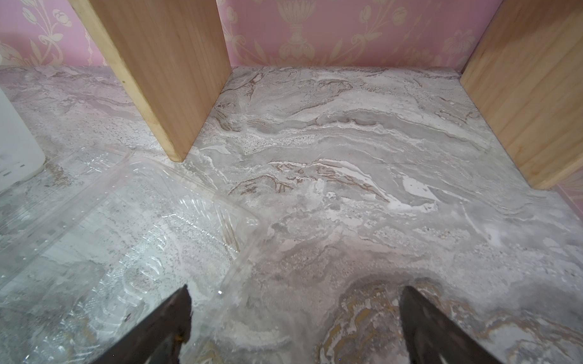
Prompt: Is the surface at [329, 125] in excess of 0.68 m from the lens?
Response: no

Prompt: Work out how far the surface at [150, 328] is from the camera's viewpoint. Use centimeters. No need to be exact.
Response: ~7 cm

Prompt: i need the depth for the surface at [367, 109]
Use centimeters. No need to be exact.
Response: ~30 cm

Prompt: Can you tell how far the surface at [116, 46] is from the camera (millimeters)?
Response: ~152 mm

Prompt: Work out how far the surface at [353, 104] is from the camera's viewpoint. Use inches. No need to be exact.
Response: ~12 in

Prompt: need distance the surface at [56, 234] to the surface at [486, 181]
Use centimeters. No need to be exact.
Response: ~42 cm

